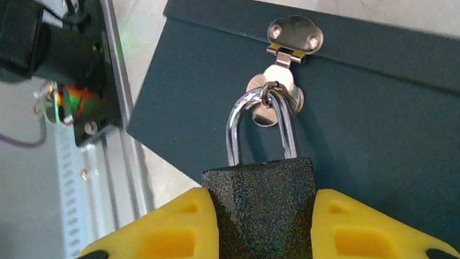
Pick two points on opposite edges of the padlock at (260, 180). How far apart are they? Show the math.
True size ≈ 2.7 cm
Opposite edges: (208, 189), (313, 171)
Apparent size = √((313 - 208)² + (189 - 171)²) = 107 px
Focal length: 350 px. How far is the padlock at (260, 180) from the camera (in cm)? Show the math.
Depth = focal length × true size / apparent size = 350 × 2.7 / 107 = 8.8 cm
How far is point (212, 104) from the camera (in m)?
0.145
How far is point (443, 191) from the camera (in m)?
0.097
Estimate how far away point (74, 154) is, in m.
0.403
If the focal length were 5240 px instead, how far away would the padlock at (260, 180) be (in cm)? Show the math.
Depth = focal length × true size / apparent size = 5240 × 2.7 / 107 = 132.2 cm
